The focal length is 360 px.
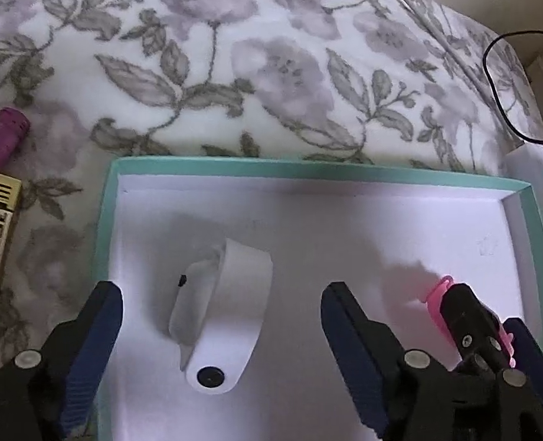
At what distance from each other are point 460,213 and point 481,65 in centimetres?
21.5

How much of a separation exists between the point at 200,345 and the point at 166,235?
67 millimetres

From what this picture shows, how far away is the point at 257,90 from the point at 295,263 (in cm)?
10.6

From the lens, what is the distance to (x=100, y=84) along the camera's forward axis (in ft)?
0.583

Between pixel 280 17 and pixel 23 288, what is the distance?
0.801 feet

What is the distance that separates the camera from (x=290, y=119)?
0.211 meters

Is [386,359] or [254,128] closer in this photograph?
[386,359]

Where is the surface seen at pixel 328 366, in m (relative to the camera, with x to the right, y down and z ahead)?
(0.030, 0.072, 0.169)

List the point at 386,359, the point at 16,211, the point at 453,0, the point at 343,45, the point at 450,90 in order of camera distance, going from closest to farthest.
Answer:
the point at 386,359
the point at 16,211
the point at 343,45
the point at 450,90
the point at 453,0

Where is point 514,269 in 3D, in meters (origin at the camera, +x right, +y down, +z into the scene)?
(0.195, 0.042, 0.240)

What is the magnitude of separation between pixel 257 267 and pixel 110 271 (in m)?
0.066

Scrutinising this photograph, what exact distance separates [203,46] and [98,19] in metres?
0.075

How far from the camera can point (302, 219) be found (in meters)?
0.188

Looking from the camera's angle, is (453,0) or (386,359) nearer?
(386,359)

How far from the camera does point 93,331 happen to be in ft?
0.279

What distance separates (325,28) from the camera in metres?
0.251

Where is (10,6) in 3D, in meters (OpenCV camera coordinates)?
(-0.181, -0.151, 0.173)

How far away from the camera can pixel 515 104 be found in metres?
0.329

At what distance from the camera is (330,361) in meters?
0.171

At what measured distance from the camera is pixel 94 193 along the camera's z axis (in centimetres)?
16.1

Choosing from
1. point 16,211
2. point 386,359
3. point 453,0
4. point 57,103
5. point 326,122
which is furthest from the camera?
point 453,0

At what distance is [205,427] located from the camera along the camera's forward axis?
0.143 meters

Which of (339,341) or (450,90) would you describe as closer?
(339,341)
